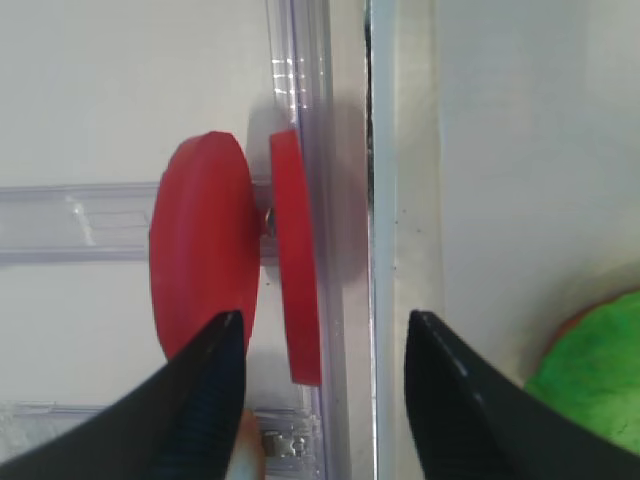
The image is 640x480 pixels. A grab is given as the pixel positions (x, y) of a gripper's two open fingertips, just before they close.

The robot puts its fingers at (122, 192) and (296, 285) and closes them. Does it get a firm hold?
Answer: Yes

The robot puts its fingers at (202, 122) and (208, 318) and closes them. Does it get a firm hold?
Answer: Yes

